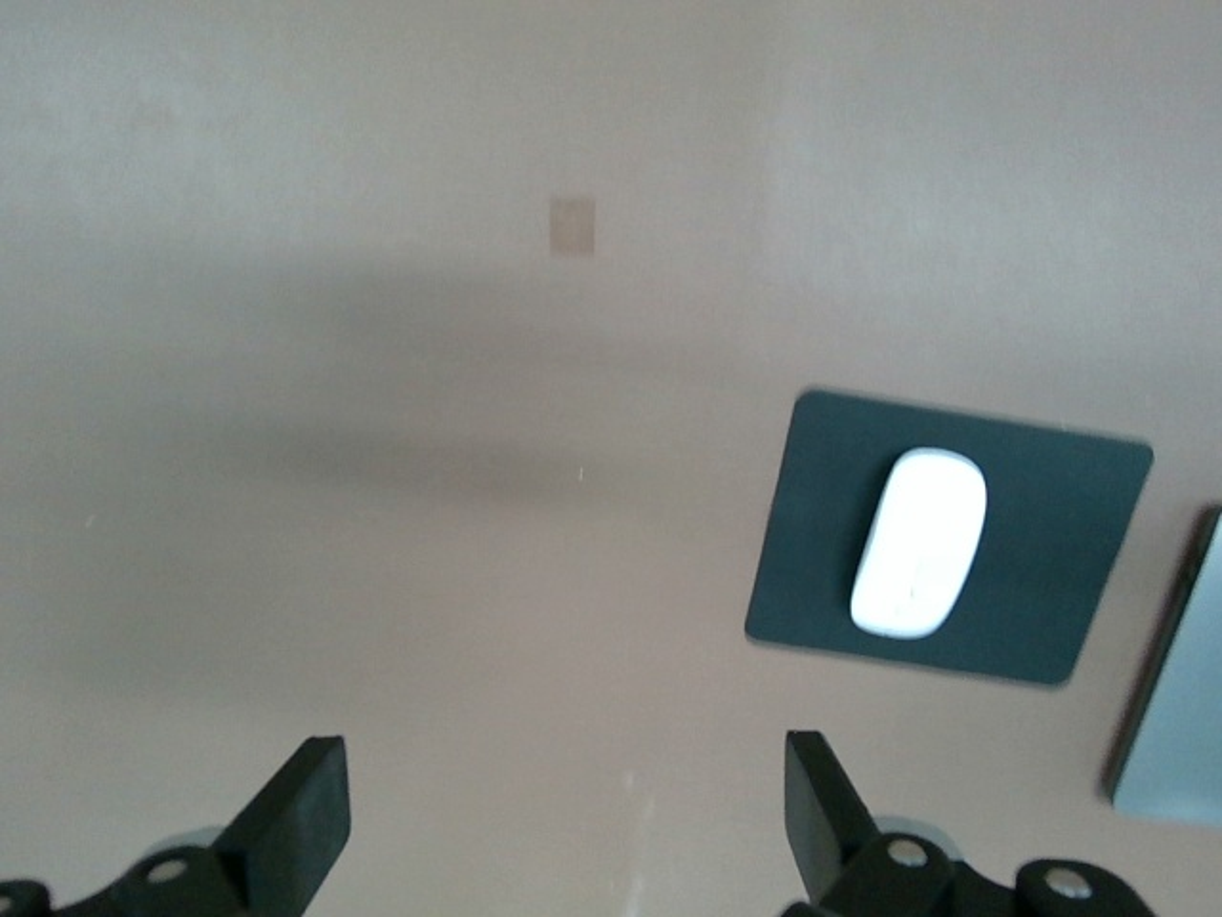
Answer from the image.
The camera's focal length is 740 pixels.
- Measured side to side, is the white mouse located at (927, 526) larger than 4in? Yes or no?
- no
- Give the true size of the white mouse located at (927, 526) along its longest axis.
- 4.5in
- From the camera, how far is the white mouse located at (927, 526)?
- 16.1in
